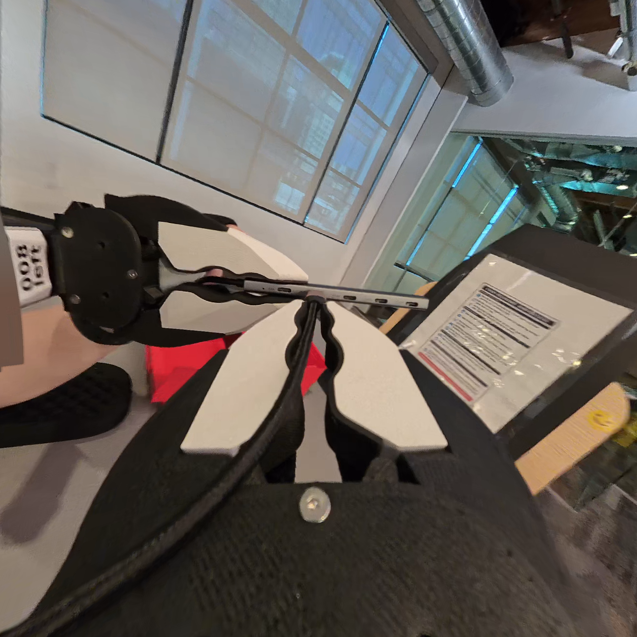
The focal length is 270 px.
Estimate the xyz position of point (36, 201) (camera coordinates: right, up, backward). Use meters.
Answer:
(-2.154, 0.895, -2.045)

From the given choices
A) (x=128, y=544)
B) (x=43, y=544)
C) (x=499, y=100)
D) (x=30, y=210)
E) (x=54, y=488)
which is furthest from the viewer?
(x=499, y=100)

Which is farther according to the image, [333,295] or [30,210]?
[30,210]

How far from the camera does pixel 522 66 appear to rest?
8.276 feet

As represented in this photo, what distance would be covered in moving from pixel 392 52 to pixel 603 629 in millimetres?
4384

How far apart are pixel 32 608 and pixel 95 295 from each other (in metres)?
0.27

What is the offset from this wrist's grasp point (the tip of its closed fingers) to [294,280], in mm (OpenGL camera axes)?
(-14, 17, -22)

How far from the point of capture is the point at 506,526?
0.05 meters

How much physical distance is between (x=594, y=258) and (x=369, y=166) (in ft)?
10.86

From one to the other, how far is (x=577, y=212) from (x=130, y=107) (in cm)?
631.7

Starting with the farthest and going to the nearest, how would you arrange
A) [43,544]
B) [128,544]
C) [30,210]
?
[30,210] > [43,544] > [128,544]

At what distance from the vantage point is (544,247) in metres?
0.50

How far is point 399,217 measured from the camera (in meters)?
3.27

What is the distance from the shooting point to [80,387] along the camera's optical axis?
0.36 meters

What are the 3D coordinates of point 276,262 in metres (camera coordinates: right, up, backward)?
(-0.025, 0.034, -0.162)

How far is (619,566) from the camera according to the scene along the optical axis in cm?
167.1

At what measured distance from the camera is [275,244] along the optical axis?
3139 millimetres

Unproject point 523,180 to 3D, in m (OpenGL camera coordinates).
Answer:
(3.464, 2.340, -4.526)

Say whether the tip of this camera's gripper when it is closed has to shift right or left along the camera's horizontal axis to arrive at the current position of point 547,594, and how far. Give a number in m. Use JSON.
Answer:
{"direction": "right", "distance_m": 0.036}

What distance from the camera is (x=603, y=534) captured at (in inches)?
74.17

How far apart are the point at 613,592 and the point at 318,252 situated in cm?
351.5

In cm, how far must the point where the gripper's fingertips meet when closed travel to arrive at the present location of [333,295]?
2.1

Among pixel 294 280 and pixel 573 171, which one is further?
pixel 573 171

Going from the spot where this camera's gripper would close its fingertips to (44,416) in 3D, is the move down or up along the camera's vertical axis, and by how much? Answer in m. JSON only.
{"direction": "down", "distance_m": 0.123}

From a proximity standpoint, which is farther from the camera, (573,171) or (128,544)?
(573,171)

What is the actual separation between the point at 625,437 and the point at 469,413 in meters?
5.82

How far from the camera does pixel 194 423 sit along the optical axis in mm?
69
